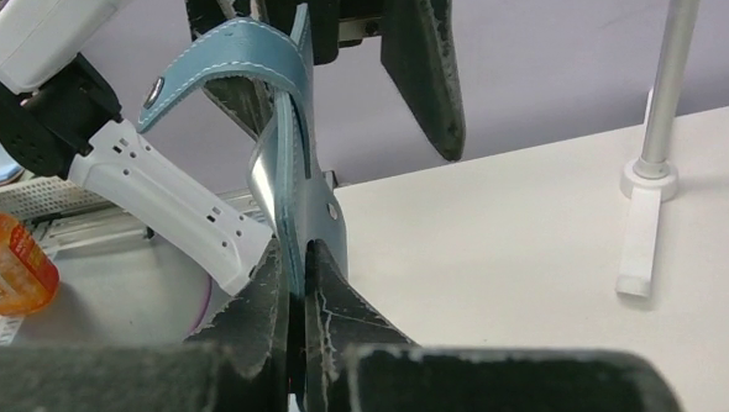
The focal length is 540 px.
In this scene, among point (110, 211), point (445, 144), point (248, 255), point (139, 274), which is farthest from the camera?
point (110, 211)

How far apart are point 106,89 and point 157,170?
0.083 m

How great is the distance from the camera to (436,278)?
64.4 cm

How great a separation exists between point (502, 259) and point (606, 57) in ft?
1.064

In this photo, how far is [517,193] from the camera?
720 millimetres

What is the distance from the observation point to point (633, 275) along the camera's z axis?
573 mm

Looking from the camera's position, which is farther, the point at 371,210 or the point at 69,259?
the point at 69,259

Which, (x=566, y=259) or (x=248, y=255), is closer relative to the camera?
(x=248, y=255)

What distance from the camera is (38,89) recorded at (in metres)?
0.401

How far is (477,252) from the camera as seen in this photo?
0.661 meters

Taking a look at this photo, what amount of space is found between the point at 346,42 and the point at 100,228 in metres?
0.753

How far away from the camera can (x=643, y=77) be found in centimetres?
76.9

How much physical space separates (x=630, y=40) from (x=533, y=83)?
128 millimetres

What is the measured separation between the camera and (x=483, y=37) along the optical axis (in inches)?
28.09

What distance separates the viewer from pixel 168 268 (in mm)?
745

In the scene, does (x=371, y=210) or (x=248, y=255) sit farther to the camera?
(x=371, y=210)

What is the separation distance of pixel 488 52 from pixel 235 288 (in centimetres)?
46.4

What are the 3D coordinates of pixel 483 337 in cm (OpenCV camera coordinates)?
(12.1, 13.6, 57.5)

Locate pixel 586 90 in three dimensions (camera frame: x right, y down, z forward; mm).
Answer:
(307, -162, 778)

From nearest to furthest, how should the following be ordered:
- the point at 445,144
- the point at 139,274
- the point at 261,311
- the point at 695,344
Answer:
the point at 261,311, the point at 445,144, the point at 695,344, the point at 139,274

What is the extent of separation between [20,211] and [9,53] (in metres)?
0.623

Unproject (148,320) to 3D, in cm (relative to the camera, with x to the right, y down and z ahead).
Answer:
(-28.3, 15.0, 67.7)

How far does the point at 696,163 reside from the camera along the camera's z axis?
69.7 cm
